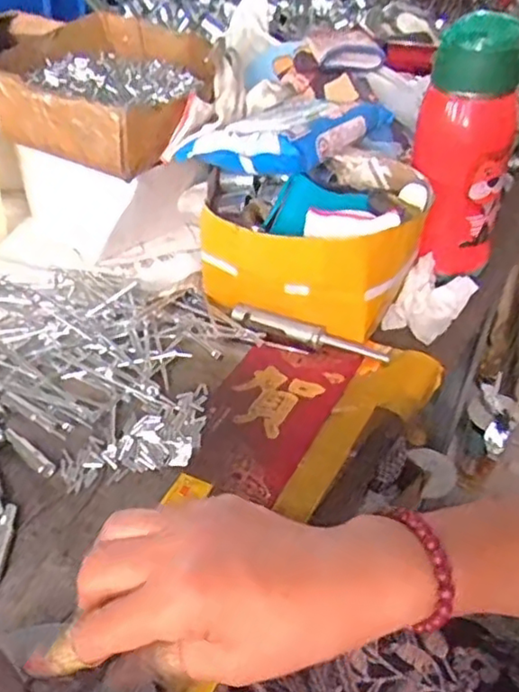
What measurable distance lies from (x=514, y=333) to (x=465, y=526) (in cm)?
91.2

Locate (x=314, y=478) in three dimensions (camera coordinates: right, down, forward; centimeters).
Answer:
(3.7, 8.8, 41.7)

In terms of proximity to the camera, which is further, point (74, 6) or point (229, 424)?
point (74, 6)

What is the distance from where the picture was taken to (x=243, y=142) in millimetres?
514

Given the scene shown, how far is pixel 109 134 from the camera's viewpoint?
524 millimetres

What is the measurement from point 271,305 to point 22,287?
22.5 cm

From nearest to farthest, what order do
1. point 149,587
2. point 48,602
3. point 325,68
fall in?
point 149,587, point 48,602, point 325,68

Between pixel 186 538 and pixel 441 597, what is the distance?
12.2cm

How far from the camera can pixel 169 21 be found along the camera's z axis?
2.992 feet

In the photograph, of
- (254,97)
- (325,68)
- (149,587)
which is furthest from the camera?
(325,68)

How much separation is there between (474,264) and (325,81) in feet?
0.875

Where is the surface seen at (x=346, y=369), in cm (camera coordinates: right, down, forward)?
(6.7, 1.9, 49.2)

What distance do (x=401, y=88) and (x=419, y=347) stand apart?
33.3 centimetres

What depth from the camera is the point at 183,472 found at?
426 mm

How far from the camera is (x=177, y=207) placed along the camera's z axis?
25.34 inches

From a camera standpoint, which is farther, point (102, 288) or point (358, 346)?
point (102, 288)

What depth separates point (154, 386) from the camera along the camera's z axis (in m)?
0.482

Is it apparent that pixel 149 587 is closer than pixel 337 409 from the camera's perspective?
Yes

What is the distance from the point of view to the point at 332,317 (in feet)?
1.674

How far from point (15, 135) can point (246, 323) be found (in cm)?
26.8

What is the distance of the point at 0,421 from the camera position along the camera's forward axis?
46.2cm

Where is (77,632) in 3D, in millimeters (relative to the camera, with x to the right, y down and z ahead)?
(-82, 129, 282)

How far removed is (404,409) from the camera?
47.3 centimetres
